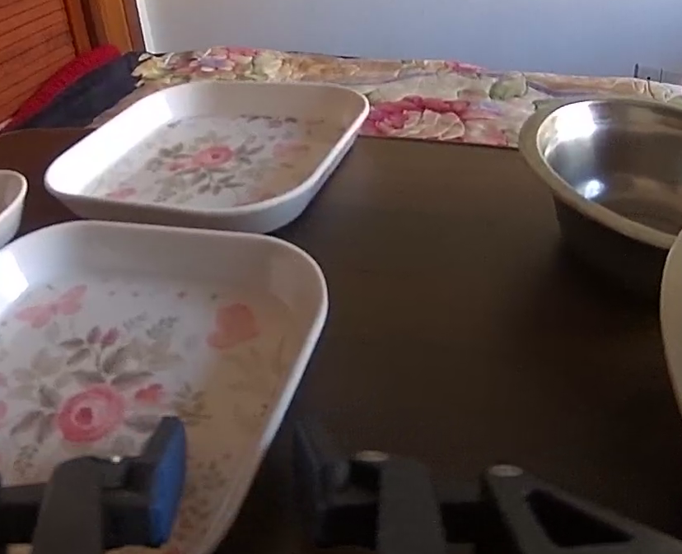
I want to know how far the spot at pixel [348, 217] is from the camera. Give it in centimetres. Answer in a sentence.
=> The depth is 27.1 centimetres.
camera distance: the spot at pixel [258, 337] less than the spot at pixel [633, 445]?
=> No
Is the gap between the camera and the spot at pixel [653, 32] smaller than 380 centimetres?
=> Yes
